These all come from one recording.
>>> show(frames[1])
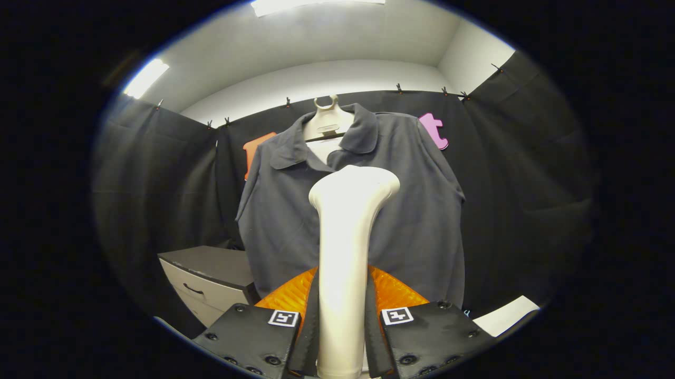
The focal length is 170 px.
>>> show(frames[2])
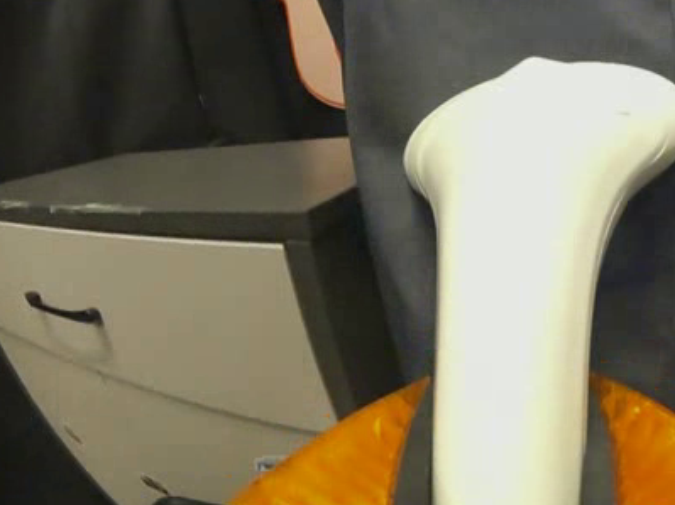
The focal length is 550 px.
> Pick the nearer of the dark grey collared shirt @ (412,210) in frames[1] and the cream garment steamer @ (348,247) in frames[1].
cream garment steamer
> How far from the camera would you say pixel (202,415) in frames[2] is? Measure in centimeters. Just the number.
44.1
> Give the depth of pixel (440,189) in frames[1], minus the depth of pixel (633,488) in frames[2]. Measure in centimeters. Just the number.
18.7
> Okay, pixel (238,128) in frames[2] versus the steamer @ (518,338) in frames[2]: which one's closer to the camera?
steamer @ (518,338) in frames[2]
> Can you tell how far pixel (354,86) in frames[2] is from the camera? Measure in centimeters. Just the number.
26.5
